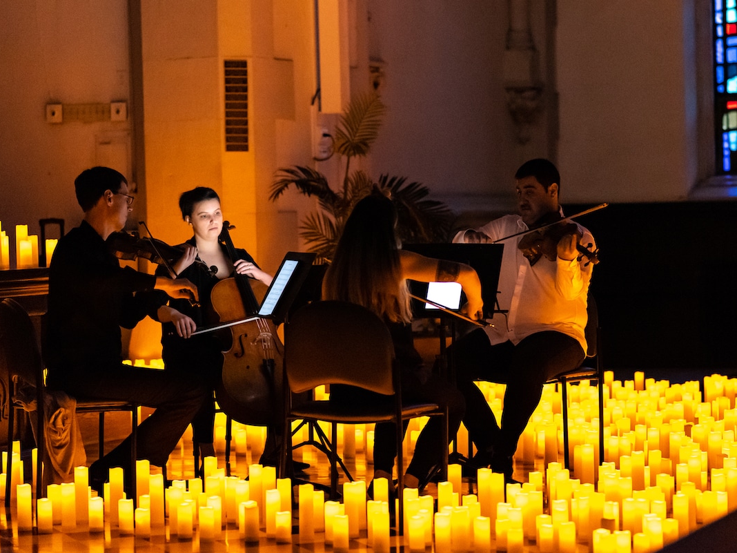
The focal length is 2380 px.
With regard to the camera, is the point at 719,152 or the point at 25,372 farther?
the point at 719,152

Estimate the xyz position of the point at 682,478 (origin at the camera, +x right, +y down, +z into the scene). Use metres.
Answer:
(1.24, 0.79, 9.36)

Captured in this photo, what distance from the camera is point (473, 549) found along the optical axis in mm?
8077

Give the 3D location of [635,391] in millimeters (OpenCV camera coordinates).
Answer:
(1524, 655, 13604)

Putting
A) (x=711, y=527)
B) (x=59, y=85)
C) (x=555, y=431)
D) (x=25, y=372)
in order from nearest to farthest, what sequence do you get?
(x=711, y=527) → (x=25, y=372) → (x=555, y=431) → (x=59, y=85)

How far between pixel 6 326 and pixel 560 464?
93.6 inches

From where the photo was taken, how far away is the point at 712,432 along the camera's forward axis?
1041 cm

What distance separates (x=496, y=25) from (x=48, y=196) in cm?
621

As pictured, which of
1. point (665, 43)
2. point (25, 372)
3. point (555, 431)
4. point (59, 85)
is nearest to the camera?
point (25, 372)

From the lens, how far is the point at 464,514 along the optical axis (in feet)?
26.4

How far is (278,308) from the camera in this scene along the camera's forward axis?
9.13 m

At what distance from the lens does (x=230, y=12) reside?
1528 cm

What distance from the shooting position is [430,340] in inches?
643

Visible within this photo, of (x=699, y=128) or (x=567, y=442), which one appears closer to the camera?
(x=567, y=442)

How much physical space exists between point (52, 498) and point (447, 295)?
177 centimetres

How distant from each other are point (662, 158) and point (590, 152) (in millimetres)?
788

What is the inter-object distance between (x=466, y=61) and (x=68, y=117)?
5.29 metres

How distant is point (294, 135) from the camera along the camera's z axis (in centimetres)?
1597

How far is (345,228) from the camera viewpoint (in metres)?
8.72

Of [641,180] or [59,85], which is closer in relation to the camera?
[59,85]

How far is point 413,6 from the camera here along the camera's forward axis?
18.7 meters

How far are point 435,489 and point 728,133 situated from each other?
33.0 ft

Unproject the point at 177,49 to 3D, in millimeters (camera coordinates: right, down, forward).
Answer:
(-1232, -1461, 15332)
